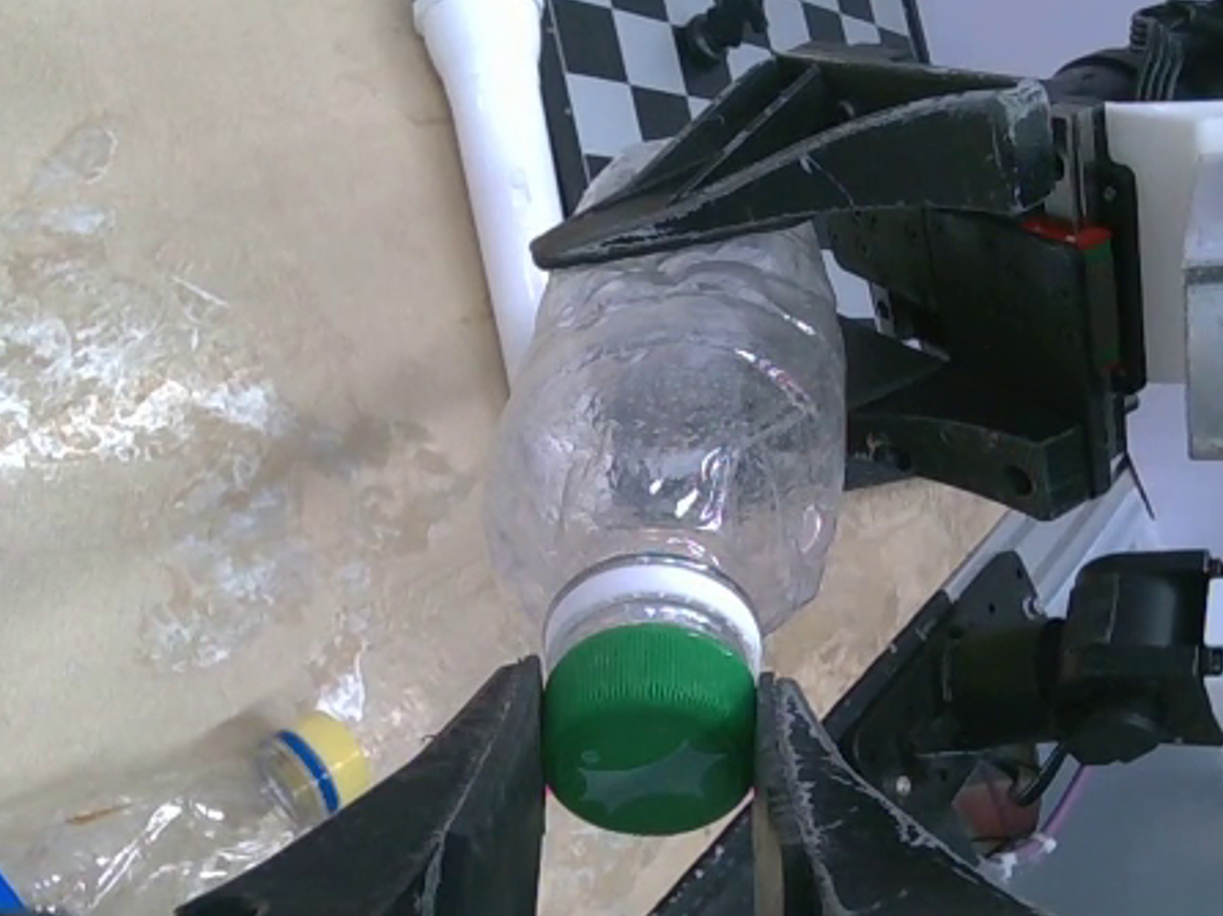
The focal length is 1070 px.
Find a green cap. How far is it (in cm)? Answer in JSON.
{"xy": [648, 706], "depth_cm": 13.2}
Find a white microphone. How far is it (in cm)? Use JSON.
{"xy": [478, 1], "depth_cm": 39.2}
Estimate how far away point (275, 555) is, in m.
0.344
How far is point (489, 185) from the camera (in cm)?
40.1
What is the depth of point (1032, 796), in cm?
60.1
